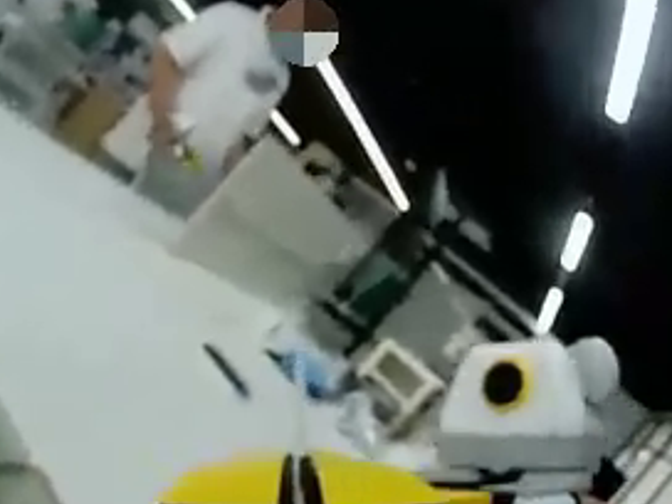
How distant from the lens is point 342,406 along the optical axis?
1223 millimetres

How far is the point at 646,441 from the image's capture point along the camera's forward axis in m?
5.645

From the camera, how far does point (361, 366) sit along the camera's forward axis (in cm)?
138.0

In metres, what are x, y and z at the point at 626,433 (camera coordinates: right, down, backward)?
(3.869, 2.416, -5.904)

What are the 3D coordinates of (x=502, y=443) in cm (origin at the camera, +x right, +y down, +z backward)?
(7.8, 8.9, -22.5)

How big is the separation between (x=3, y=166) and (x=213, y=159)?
3.316ft

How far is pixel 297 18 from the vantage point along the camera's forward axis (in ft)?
5.513

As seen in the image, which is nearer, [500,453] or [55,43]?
[500,453]

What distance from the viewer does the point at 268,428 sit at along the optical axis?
757 mm

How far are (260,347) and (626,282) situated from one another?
469.9 centimetres

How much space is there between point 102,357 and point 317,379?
0.678 meters

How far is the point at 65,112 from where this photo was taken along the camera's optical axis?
388.7cm

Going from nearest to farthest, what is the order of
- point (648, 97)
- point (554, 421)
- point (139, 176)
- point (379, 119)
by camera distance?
1. point (554, 421)
2. point (139, 176)
3. point (648, 97)
4. point (379, 119)

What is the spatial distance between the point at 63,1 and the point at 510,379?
5329 millimetres

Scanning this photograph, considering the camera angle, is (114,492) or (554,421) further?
(114,492)

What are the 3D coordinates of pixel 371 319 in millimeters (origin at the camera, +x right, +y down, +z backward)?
(152, 285, -2205)

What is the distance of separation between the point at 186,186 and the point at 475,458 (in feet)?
5.163

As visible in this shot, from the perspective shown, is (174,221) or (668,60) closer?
(174,221)

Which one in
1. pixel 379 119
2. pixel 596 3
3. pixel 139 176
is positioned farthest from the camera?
pixel 379 119

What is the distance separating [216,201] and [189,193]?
0.507 m

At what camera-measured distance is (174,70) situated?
1.556 meters

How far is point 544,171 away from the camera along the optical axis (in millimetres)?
4299

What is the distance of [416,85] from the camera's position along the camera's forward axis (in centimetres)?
462.9
